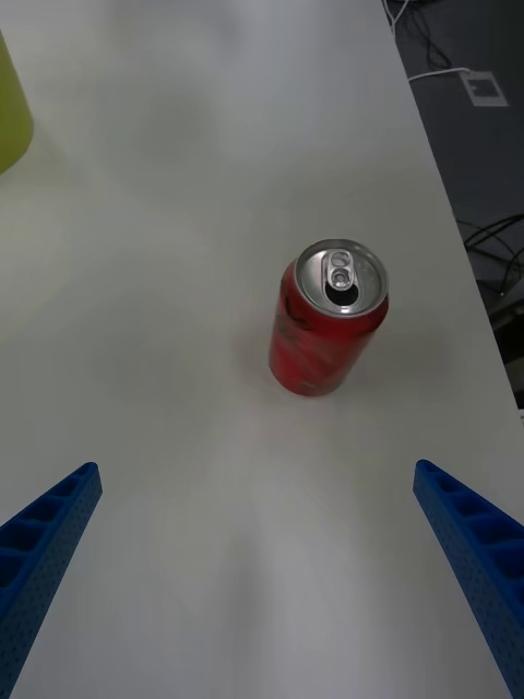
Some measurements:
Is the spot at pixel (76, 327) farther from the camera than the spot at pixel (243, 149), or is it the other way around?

the spot at pixel (243, 149)

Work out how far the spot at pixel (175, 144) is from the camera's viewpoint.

~18.2 in

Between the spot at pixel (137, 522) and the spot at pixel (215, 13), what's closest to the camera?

the spot at pixel (137, 522)

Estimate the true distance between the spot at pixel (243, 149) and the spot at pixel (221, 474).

~13.5 in

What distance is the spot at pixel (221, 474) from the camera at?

~12.4 in

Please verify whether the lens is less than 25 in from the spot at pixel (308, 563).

yes

